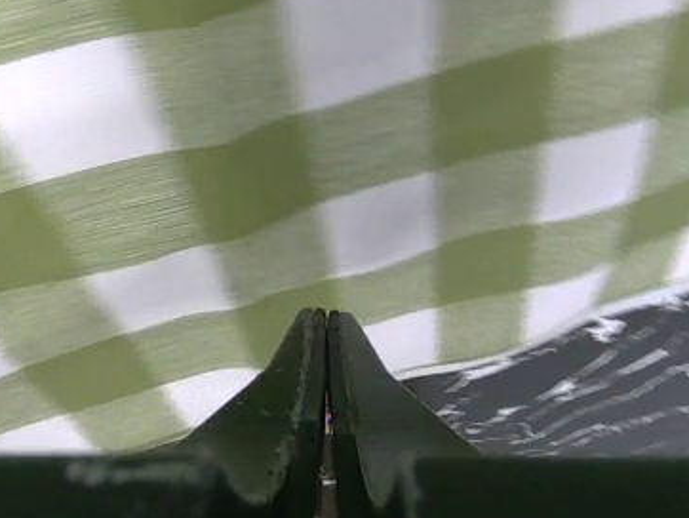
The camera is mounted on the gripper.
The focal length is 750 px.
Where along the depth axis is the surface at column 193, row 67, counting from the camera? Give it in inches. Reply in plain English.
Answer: The camera is separated from the surface at column 193, row 67 by 4.6 inches.
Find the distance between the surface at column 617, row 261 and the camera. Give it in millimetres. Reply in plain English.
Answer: The z-distance from the camera to the surface at column 617, row 261 is 199 millimetres.
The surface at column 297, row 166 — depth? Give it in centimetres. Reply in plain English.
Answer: In this image, the depth of the surface at column 297, row 166 is roughly 13.9 centimetres.
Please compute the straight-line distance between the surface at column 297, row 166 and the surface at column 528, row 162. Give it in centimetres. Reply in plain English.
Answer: The straight-line distance between the surface at column 297, row 166 and the surface at column 528, row 162 is 5.1 centimetres.
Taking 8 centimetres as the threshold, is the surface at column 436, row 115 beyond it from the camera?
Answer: yes
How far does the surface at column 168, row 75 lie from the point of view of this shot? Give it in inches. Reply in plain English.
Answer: The range from the camera to the surface at column 168, row 75 is 4.6 inches.
